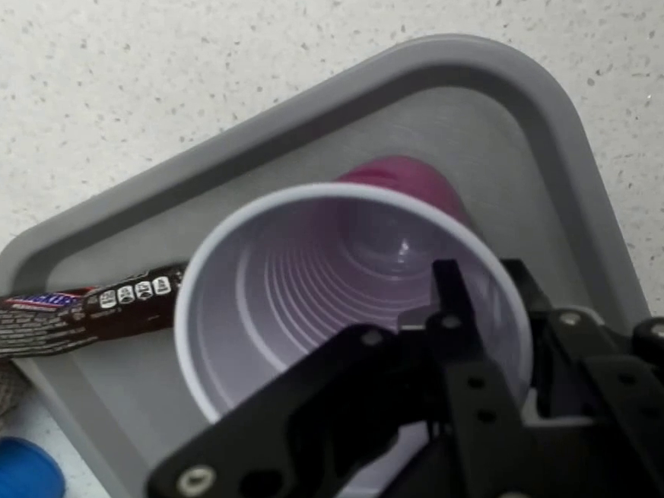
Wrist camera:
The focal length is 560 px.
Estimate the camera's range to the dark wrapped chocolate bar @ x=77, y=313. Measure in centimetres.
I'd estimate 26.6cm.

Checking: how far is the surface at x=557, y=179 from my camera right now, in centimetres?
Depth: 22.3cm.

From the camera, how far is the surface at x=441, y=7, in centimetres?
Depth: 21.8cm.

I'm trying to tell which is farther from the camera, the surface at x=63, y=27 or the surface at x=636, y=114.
I'd go with the surface at x=63, y=27.

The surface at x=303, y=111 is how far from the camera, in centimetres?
22.7cm or so.

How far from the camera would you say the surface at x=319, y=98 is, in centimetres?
The camera is 22.3cm from the surface at x=319, y=98.

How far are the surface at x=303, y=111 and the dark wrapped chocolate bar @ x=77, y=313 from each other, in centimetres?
roughly 14.1cm

